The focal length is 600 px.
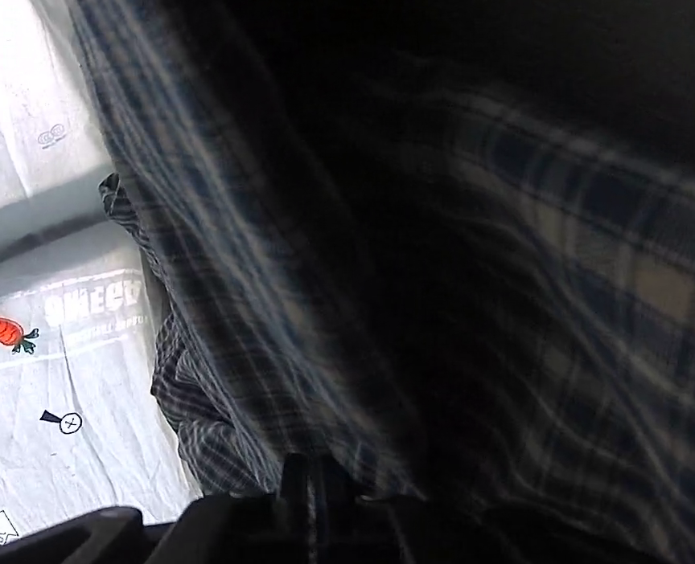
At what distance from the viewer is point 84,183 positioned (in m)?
0.438

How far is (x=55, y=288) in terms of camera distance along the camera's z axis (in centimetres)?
47.5

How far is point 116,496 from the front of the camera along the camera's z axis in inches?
25.11

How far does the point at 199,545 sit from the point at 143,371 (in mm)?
537

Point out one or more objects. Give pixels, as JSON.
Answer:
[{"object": "shirt", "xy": [220, 163]}]

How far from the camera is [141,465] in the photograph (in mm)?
639

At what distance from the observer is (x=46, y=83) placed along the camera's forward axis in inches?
15.33

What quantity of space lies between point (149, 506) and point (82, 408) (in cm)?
19.6

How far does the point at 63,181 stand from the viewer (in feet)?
1.403

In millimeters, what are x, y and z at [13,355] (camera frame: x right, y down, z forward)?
(-301, 63, 480)

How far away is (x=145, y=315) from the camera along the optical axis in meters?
0.544

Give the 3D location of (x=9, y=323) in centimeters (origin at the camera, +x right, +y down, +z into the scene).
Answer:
(-29.3, 3.3, 46.3)

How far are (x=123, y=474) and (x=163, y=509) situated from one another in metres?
0.098

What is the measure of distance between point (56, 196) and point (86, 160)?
37 mm

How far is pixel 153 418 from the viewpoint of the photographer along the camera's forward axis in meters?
0.617
